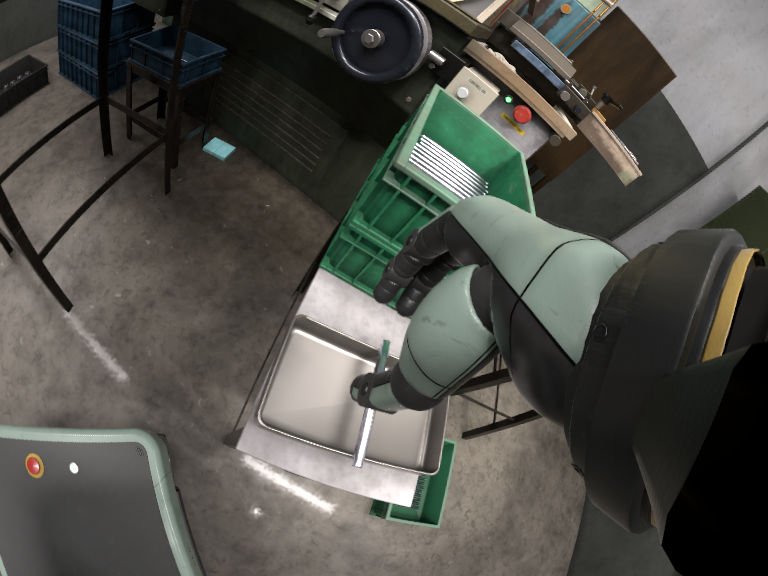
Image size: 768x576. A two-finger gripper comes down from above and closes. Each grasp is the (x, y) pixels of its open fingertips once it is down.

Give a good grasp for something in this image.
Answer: [[27, 445], [42, 485]]

